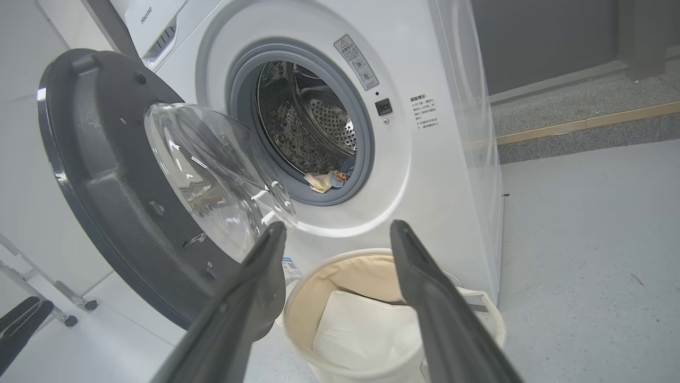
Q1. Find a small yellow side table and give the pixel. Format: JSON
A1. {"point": null}

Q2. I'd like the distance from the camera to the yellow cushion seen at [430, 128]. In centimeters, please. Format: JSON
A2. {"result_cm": null}

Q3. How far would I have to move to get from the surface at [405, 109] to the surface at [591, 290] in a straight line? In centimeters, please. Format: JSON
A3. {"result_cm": 54.4}

